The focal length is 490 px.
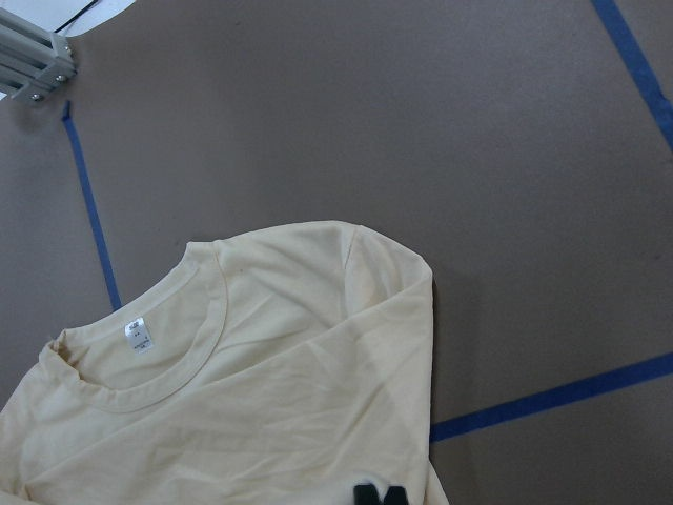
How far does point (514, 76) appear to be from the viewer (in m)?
0.291

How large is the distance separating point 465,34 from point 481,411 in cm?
23.1

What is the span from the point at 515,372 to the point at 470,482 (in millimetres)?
70

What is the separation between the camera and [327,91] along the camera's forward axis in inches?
13.29

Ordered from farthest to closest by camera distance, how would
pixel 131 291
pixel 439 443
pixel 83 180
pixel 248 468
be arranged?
pixel 83 180 > pixel 131 291 > pixel 248 468 > pixel 439 443

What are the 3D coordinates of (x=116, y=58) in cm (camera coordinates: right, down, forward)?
(-19.2, -16.7, 42.0)

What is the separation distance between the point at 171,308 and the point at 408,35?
0.851 ft

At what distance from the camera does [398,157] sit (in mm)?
314

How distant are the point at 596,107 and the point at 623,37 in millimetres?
41

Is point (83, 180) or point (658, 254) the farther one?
point (83, 180)

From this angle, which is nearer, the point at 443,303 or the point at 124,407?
the point at 443,303

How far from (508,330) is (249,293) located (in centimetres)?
17.3

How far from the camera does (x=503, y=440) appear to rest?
0.915ft

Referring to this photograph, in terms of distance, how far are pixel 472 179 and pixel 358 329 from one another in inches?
4.59

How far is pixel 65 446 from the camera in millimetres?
404

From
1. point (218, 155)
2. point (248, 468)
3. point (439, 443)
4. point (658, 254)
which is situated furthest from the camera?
point (218, 155)

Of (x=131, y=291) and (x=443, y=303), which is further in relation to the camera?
(x=131, y=291)

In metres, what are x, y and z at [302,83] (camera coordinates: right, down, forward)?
(-0.025, -0.119, 0.346)

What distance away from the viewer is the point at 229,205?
360 millimetres

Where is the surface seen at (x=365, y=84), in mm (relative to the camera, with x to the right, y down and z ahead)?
(19, -112, 327)

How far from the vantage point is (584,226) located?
27.1cm

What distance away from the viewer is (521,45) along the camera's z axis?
29.1 centimetres

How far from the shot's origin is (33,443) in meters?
0.420
